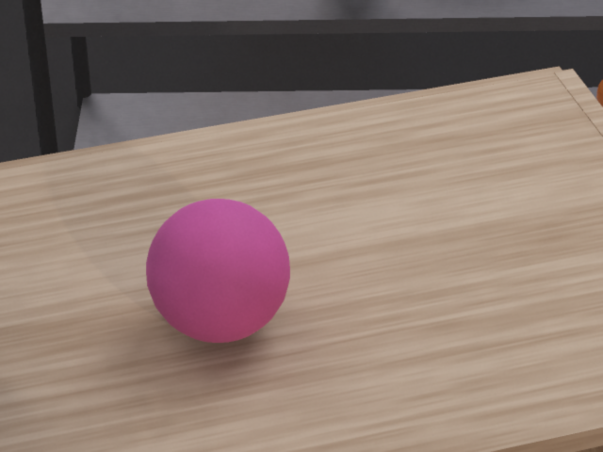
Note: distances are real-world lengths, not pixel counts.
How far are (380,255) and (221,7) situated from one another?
1.483 m

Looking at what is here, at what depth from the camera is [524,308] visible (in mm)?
523

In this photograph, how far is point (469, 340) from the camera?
0.512 meters

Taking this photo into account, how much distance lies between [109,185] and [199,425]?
0.115 m

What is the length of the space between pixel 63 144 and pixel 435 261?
1823mm

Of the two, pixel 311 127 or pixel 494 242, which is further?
pixel 311 127

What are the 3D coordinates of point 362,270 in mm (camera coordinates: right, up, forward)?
(18, -13, 538)

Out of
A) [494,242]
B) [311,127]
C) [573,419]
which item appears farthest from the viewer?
[311,127]

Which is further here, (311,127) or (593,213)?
(311,127)

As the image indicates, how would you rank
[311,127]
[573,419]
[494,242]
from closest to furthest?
[573,419] < [494,242] < [311,127]

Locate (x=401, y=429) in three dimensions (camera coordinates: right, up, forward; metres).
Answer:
(0.026, -0.054, 0.483)

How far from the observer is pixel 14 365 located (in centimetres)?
50.6

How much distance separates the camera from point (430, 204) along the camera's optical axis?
1.849 ft

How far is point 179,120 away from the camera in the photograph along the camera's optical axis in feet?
7.667

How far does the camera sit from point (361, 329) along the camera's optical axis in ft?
1.694

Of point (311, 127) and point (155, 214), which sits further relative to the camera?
point (311, 127)

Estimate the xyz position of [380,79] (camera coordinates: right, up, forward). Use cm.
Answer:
(10.5, 19.5, 243.9)

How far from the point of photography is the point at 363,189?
57.0 cm

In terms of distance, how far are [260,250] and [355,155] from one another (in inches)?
4.01

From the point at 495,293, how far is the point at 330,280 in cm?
4.8

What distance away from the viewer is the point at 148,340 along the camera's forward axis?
0.514m

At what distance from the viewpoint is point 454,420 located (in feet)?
1.593

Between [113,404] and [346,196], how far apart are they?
11.4 cm
